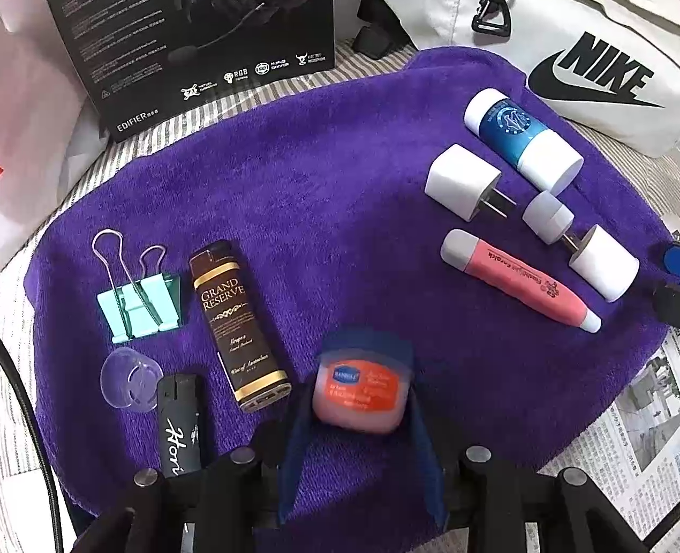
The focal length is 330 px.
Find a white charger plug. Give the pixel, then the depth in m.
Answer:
[463,184], 0.144 m

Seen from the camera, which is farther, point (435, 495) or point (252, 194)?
point (252, 194)

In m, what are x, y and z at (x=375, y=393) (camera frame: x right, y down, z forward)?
(0.011, 0.038, 0.103)

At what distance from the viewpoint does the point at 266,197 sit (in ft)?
0.57

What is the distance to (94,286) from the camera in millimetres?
147

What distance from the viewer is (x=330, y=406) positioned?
10.5cm

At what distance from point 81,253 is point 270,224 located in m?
0.12

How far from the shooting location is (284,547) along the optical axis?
0.302ft

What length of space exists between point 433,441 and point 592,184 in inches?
7.35

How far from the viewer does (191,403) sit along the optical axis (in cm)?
11.5

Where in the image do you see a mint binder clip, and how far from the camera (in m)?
(140, 296), 0.128 m

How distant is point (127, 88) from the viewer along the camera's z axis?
7.62 inches

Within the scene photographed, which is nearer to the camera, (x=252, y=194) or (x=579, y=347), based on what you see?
(x=579, y=347)

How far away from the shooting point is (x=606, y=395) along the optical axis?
8.5 centimetres

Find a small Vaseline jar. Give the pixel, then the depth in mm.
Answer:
[362,391], 103 mm

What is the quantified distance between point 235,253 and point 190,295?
0.03 meters

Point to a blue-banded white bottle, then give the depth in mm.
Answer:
[522,138], 156 mm

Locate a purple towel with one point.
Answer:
(344, 194)

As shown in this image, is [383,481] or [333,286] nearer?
[383,481]

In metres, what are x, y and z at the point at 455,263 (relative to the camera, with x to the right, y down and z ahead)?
(0.052, -0.006, 0.143)

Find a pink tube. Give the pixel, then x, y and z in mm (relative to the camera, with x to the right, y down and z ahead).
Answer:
(518,279), at (79, 0, 132)

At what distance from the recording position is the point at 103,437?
0.11m

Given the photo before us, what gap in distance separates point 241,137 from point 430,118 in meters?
0.12
